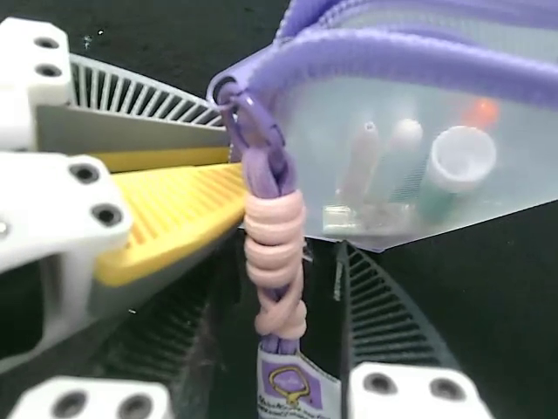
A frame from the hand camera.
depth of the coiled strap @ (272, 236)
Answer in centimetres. 10.4 cm
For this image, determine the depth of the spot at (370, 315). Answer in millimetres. 101 mm
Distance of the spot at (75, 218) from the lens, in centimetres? 7.4 cm
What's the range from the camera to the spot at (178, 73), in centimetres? 35.6 cm
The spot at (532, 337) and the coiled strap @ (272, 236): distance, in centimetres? 26.8 cm
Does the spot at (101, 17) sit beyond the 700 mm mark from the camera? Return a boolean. false
